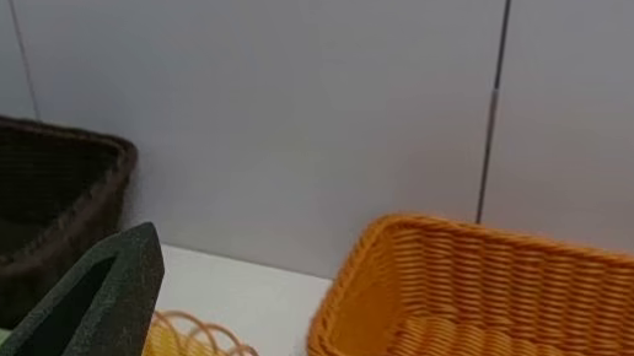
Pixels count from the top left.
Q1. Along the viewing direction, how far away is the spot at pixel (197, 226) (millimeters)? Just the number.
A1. 746

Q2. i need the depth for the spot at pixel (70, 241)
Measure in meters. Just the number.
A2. 0.610

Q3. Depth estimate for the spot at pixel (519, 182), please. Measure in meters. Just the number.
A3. 0.606

